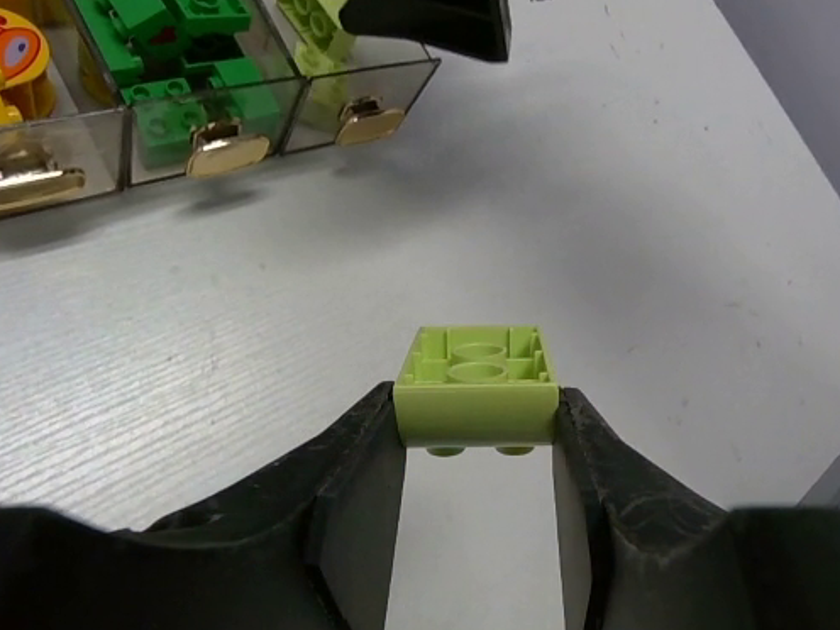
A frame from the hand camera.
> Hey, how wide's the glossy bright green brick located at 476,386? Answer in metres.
0.032 m
